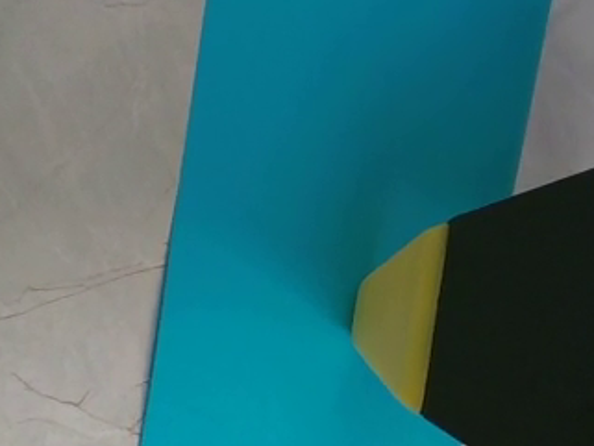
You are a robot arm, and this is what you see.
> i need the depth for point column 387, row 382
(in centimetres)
14.7 cm
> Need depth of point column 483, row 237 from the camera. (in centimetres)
13.4 cm
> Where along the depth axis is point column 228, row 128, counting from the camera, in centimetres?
16.3 cm
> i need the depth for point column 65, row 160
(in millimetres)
138 mm
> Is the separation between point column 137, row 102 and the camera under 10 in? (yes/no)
yes
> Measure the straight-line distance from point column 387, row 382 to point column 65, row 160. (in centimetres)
7.7 cm
